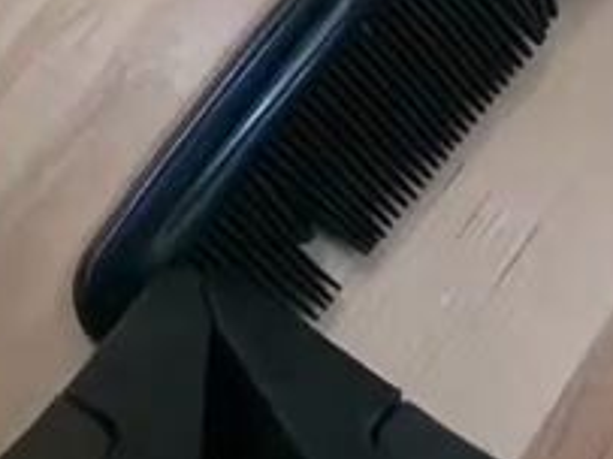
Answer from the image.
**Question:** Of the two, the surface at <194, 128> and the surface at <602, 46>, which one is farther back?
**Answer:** surface at <602, 46>

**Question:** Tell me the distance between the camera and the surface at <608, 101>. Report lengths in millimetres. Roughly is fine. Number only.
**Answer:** 128

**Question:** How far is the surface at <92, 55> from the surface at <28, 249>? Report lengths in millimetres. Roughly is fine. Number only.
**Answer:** 20

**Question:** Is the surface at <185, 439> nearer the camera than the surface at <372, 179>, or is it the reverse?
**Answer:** surface at <185, 439>

